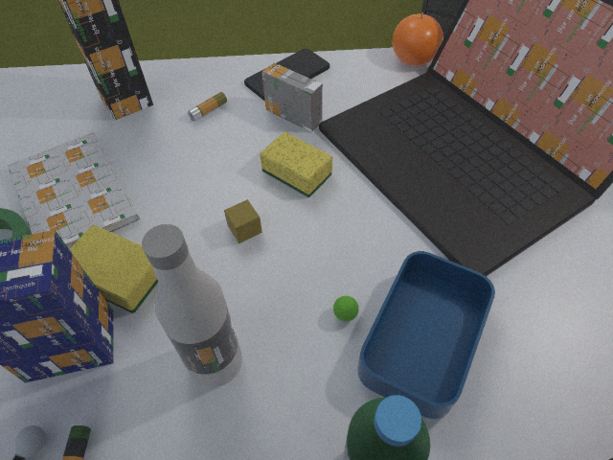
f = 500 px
Question: Report the depth value at the sponge at pixel column 116, row 267.
Answer: ~580 mm

Question: Report the depth value at the bottle at pixel column 192, row 310.
Answer: ~406 mm

Question: Report the depth value at point column 174, row 147.
Answer: ~746 mm

Question: Report the depth value at the battery at pixel column 207, row 106.
Answer: ~776 mm

Question: Report the depth value at point column 467, row 305.
Answer: ~579 mm

Question: Report the depth value at point column 194, row 88.
Answer: ~827 mm

Question: Which object, point column 72, row 350 or point column 307, row 136, has more distance to the camera?
Answer: point column 307, row 136

Question: Find out if point column 214, row 318 is farther than 1000 mm from the camera
Answer yes or no.
Answer: no

